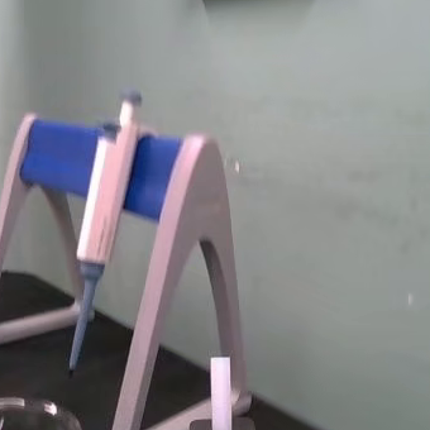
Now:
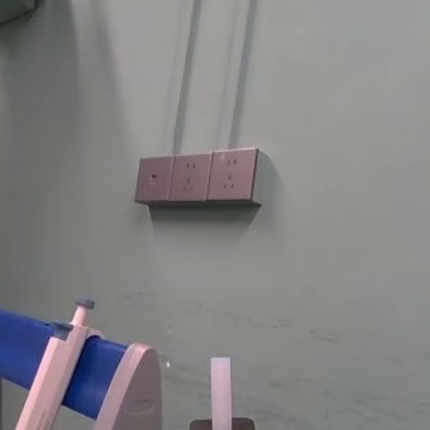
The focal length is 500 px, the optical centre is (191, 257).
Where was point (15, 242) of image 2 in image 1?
[62, 55]
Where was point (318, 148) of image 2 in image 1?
out of view
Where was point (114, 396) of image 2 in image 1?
[174, 196]
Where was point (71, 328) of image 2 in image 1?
[119, 128]
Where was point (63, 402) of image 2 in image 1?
[124, 207]
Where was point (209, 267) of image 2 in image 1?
[274, 51]
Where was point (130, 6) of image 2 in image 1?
out of view
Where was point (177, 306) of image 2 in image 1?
[241, 102]
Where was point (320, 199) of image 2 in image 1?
out of view
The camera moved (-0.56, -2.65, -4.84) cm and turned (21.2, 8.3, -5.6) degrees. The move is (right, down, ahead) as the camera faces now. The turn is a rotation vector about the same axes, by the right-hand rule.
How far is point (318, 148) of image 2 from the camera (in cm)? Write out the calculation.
Match in image 1: out of view, so can't triangulate
Depth by eye ≈ 77.1 cm
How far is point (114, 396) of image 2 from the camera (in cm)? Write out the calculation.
Match in image 1: (174, 196)
Lens distortion: small
Corrected for the turn = (174, 196) rotated by (-21.2, -8.3, 5.6) degrees = (96, 379)
Shift in x = 96 − 114 = -18 px
Pixels from centre = 96 − 191 = -95 px
Depth = (focal length × move right − pixels from centre × move ahead) ÷ shift = (500 × (-0.56) − (-95) × (-4.84)) ÷ (-18) = (-280 − 459.8) ÷ (-18) = -739.8 ÷ (-18) = 41.1 cm
